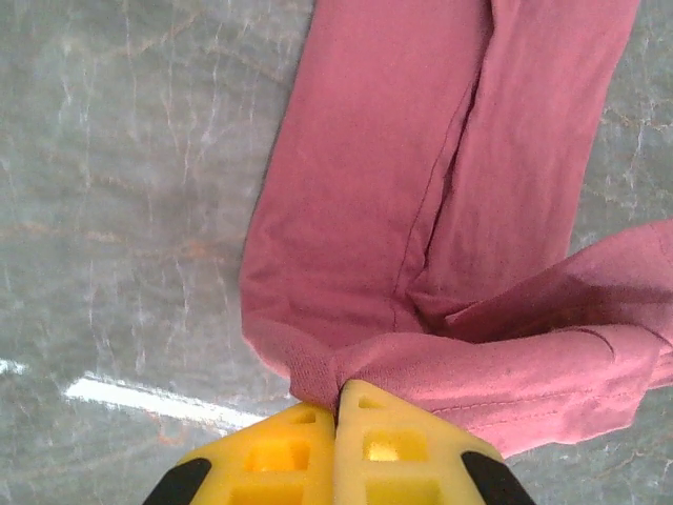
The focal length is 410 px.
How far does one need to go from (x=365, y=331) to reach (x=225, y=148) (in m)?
0.127

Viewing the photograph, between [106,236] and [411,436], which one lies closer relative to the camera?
[411,436]

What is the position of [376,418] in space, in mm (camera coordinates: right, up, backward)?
(8, -28, -70)

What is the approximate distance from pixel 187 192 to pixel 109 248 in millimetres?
46

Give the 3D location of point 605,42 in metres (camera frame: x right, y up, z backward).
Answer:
(0.187, 0.144, -0.280)

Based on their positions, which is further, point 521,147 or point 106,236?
point 521,147

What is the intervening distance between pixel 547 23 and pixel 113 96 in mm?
263

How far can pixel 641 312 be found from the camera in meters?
0.151

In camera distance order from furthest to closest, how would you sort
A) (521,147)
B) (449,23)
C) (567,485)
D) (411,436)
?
1. (567,485)
2. (521,147)
3. (449,23)
4. (411,436)

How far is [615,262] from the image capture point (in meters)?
0.150

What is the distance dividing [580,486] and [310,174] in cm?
32.4

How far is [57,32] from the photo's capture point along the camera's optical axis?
0.598ft

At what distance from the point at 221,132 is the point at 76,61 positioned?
0.069 meters

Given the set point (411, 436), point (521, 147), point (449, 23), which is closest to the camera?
point (411, 436)

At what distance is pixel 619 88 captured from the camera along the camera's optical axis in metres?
0.294

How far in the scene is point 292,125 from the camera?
22.0 cm

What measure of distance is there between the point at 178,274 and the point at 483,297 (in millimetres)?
183

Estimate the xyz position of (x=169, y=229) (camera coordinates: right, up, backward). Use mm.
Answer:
(-81, 12, -206)

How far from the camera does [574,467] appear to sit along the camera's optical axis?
1.048ft

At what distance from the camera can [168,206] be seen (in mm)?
205

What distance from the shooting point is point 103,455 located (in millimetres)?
207

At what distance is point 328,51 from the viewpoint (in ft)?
0.729

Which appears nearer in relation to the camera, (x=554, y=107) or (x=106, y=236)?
(x=106, y=236)
